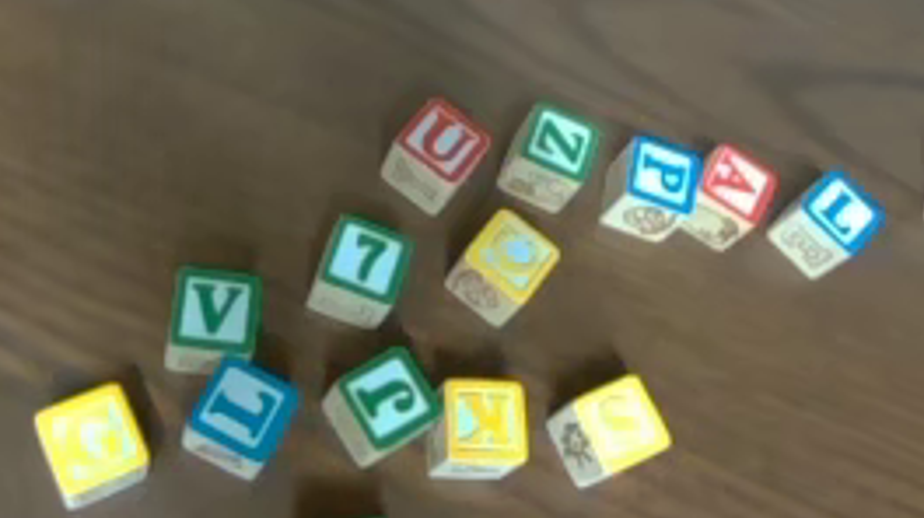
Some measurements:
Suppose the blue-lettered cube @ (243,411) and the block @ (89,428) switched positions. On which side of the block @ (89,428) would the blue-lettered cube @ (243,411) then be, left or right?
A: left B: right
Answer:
A
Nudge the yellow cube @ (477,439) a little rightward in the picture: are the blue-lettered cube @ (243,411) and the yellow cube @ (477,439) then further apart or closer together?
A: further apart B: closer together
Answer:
A
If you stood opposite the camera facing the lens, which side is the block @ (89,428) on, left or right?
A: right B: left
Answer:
A
